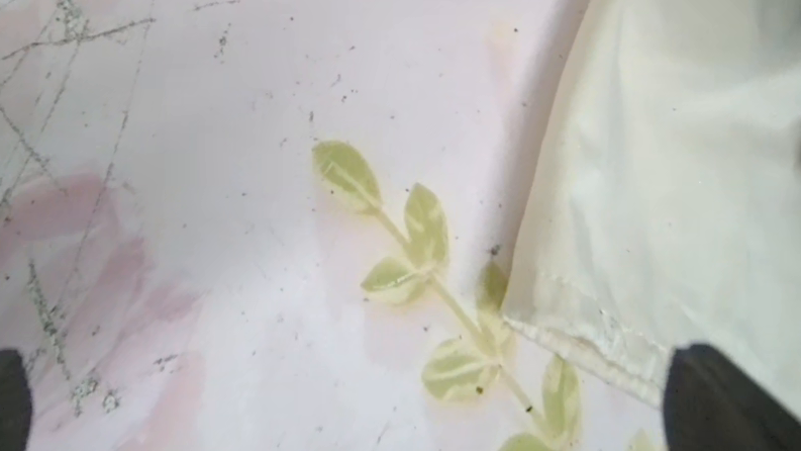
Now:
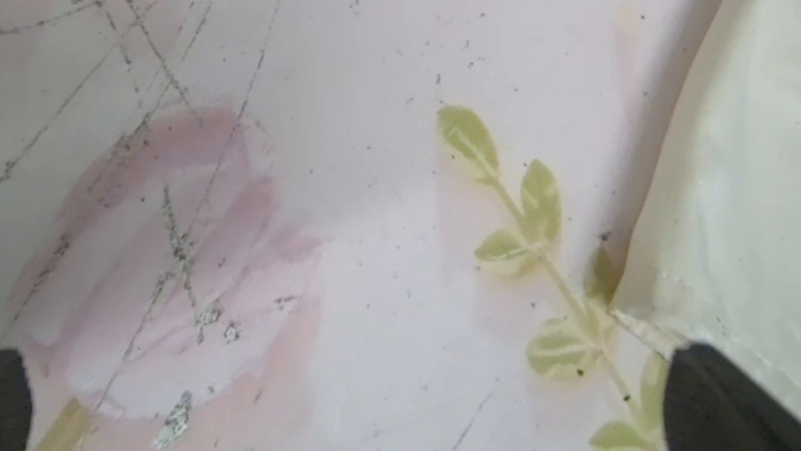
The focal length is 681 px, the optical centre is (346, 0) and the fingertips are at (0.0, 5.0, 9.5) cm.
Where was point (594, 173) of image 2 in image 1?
[478, 189]
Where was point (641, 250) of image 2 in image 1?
[522, 255]
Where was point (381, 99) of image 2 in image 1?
[253, 144]
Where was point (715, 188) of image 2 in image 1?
[591, 184]
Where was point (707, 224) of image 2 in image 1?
[586, 221]
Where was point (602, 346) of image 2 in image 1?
[500, 360]
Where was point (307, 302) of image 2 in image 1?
[189, 359]
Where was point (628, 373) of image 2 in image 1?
[529, 383]
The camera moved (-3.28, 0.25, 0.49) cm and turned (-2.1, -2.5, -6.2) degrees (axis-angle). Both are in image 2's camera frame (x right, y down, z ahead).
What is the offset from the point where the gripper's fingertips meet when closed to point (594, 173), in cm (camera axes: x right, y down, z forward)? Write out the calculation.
Same point in image 1: (478, 189)
Lens distortion: small
Corrected for the turn = (478, 189) rotated by (2.1, 2.5, 6.2) degrees = (488, 179)
Parallax in x = 488 − 594 = -106 px
Pixels from centre = 488 − 346 = 142 px
Depth = (focal length × move right − pixels from centre × move ahead) / parallax = (681 × (-3.28) − 142 × 0.49) / (-106) = (-2233.68 − 69.58) / (-106) = -2303.26 / (-106) = 21.7 cm
Right of the camera ≈ 7.9 cm
Down from the camera ≈ 5.2 cm
From the fingertips = (right, down, depth) − fingertips = (7.9, 5.2, 21.7) − (0.0, 5.0, 9.5) = (7.9, 0.2, 12.2) cm
Between the fingers? no
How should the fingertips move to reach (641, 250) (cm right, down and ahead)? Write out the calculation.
Same point in image 1: (522, 255)
Lens distortion: small
Corrected for the turn = (522, 255) rotated by (2.1, 2.5, 6.2) degrees = (524, 249)
Parallax in x = 524 − 641 = -117 px
Pixels from centre = 524 − 346 = 178 px
Depth = (focal length × move right − pixels from centre × move ahead) / parallax = (681 × (-3.28) − 178 × 0.49) / (-117) = (-2233.68 − 87.22) / (-117) = -2320.9 / (-117) = 19.8 cm
Right of the camera ≈ 8.6 cm
Down from the camera ≈ 6.8 cm
From the fingertips = (right, down, depth) − fingertips = (8.6, 6.8, 19.8) − (0.0, 5.0, 9.5) = (8.6, 1.8, 10.3) cm
Between the fingers? no
